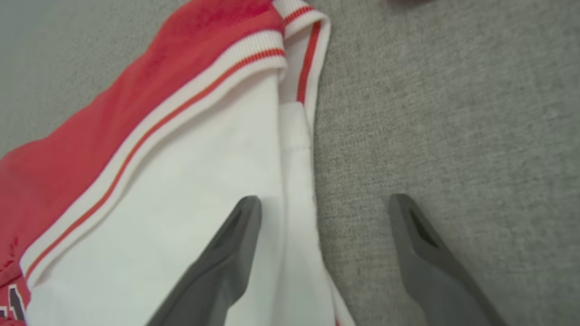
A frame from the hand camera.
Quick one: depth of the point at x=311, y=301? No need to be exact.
About 0.09 metres.

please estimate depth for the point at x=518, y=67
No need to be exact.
I'd say 0.08 metres.

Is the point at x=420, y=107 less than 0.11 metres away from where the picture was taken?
Yes.

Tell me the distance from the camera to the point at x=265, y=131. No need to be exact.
Close to 0.10 metres.

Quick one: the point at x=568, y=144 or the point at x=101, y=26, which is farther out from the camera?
That's the point at x=101, y=26.

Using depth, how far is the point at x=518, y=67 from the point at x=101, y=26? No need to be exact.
~0.23 metres

